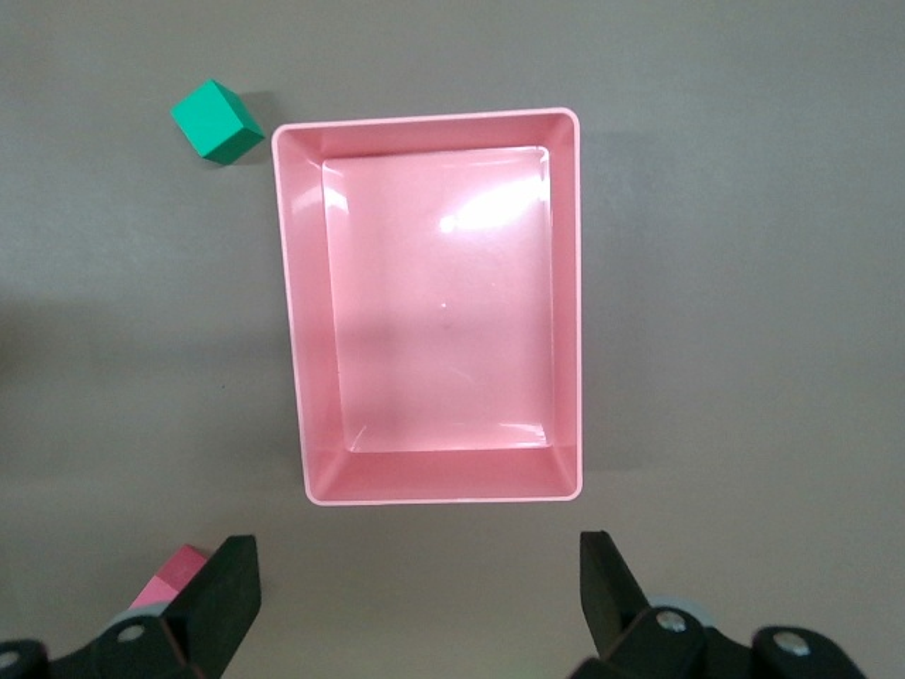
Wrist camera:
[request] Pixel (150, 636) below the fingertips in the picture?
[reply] Yes.
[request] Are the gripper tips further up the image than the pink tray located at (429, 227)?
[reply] No.
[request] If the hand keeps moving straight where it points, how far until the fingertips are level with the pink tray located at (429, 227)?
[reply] 38.6 cm.
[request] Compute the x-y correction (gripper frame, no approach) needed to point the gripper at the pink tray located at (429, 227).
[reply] Left 1.1 cm; up 12.7 cm.
